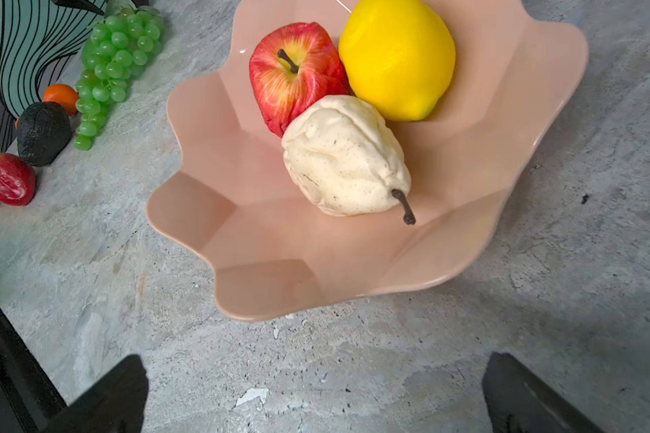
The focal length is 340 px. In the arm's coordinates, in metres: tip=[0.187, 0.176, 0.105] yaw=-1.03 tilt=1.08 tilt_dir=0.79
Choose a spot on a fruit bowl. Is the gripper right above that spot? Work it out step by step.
Fruit bowl: at (287, 257)
Where the gripper would land: (398, 386)
Offset right in the picture ≈ -0.047 m
Offset up in the picture ≈ 0.061 m
Picture right, in the arm's axes = (cos(yaw), sin(yaw)) = (cos(-1.03), sin(-1.03)) = (0.515, -0.857)
Picture up, in the arm's axes = (-sin(yaw), cos(yaw)) = (0.857, 0.515)
Move = offset right · picture right + offset up · picture up = -0.047 · (0.515, -0.857) + 0.061 · (0.857, 0.515) = (0.028, 0.072) m
Target = tip + move = (0.187, 0.176) + (0.028, 0.072) = (0.215, 0.248) m
Distance to move = √(0.028² + 0.072²) = 0.077 m
Lined up (within 0.02 m)? 0.077 ≥ 0.02, so no
